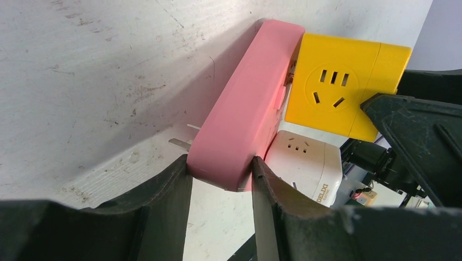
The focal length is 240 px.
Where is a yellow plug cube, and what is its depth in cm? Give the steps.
Location: (348, 69)
Endpoints: (336, 133), (357, 40)
Size in the image = sqrt((357 - 336)^2 + (133 - 40)^2) = 95 px
Physical size ≈ 5.7 cm
Distance from the camera = focal length * physical size / size in the image = 240 * 5.7 / 95 = 14.4 cm
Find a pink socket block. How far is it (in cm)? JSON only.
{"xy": [235, 137], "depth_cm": 12.6}
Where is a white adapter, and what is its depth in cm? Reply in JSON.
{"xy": [303, 160], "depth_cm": 18.2}
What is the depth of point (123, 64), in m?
0.129
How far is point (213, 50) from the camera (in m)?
0.166
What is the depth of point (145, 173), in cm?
17.4
